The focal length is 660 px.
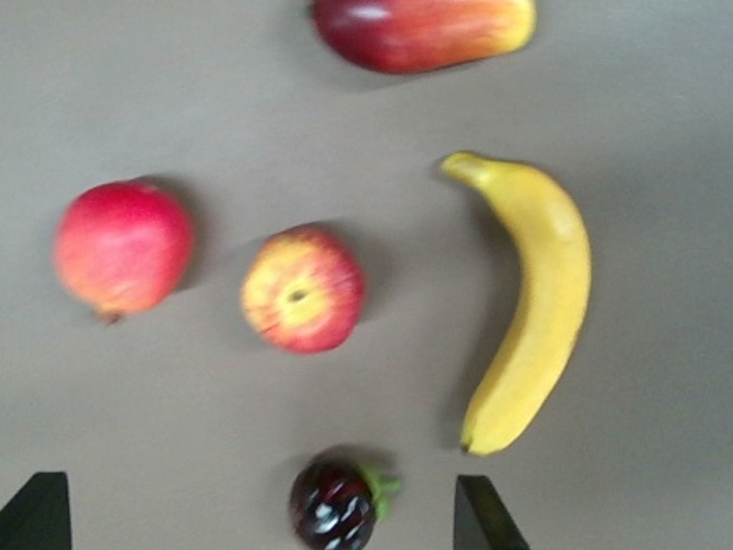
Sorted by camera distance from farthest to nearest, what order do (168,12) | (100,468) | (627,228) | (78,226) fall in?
(100,468) → (627,228) → (168,12) → (78,226)

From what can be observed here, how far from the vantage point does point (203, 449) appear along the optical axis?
0.454 m

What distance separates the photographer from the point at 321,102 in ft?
1.326

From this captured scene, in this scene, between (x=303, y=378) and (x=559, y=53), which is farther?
(x=303, y=378)

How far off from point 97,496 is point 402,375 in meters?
0.240

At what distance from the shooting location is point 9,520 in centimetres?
12.0

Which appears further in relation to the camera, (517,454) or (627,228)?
(517,454)

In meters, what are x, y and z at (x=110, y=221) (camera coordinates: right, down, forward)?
(-0.142, -0.029, 0.350)

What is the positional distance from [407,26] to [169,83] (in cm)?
15.5

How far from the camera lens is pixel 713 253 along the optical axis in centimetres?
42.9

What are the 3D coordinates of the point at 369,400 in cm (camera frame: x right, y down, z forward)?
(0.1, 8.5, 44.8)

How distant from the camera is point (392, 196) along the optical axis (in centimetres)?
41.8

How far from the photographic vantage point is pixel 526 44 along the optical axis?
1.310 feet

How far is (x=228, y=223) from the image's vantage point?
1.377 ft

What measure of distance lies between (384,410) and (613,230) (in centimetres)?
18.8

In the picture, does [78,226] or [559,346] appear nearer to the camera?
[78,226]

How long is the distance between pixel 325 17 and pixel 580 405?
0.296m

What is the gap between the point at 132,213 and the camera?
35.5cm

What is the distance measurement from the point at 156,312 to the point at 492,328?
224 millimetres

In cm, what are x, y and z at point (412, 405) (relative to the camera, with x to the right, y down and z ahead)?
(3.0, 8.8, 44.9)

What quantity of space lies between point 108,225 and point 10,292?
0.439 feet

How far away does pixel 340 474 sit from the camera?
41.8 centimetres

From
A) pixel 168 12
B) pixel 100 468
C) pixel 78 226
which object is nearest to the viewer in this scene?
pixel 78 226
